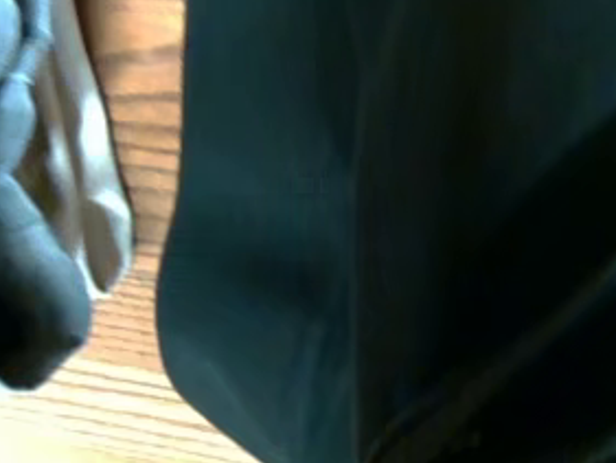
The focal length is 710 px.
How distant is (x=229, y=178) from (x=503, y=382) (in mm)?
95

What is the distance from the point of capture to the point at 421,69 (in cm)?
17.6

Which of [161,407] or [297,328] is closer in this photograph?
[297,328]

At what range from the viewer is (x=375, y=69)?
0.593 ft

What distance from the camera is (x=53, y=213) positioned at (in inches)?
7.76

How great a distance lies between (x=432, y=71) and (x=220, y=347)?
0.106 metres

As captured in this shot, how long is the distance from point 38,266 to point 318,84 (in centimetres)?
8.4

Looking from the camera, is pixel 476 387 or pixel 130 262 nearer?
pixel 476 387

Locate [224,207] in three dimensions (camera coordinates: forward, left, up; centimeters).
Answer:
(21.2, 2.3, 0.7)

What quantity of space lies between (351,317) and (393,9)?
0.083 metres

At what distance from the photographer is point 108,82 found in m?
0.214

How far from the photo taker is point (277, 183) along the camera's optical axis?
203mm

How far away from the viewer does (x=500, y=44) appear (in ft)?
0.550

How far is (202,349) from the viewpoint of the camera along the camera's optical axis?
0.740 feet

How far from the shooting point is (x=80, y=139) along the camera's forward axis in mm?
209

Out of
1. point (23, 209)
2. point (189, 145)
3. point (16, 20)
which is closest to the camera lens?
point (16, 20)

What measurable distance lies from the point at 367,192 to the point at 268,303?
0.159ft

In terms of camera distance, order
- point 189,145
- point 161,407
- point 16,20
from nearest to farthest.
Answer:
1. point 16,20
2. point 189,145
3. point 161,407

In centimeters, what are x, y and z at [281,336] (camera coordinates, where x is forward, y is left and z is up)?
(21.5, 0.7, -3.2)

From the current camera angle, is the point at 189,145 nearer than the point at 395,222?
No

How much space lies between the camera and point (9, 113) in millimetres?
163

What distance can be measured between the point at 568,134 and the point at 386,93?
46 millimetres

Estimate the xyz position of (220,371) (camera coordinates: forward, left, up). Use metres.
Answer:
(0.227, 0.027, -0.044)
